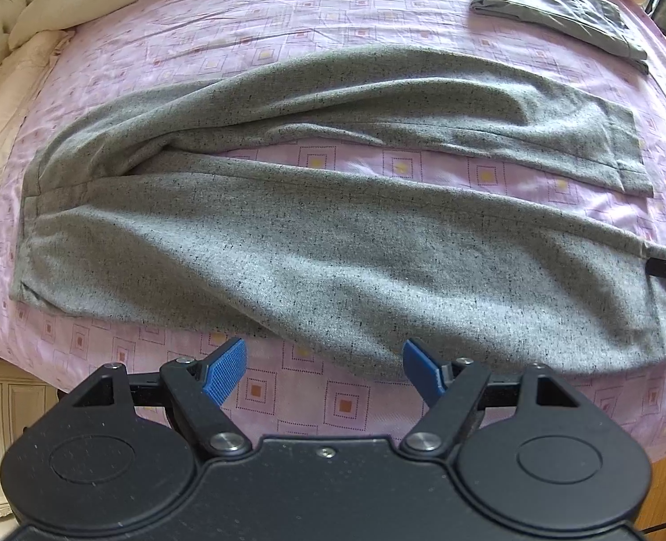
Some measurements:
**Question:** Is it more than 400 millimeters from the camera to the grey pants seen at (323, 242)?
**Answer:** No.

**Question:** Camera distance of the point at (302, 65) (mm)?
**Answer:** Approx. 300 millimeters.

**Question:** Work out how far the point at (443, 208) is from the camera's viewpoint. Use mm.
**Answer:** Approx. 269 millimeters.

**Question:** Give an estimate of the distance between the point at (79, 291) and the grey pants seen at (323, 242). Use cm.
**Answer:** Approx. 29 centimeters.

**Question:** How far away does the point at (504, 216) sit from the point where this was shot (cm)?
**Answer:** Approx. 26 centimeters.

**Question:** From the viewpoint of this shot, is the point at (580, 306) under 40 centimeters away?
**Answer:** Yes.

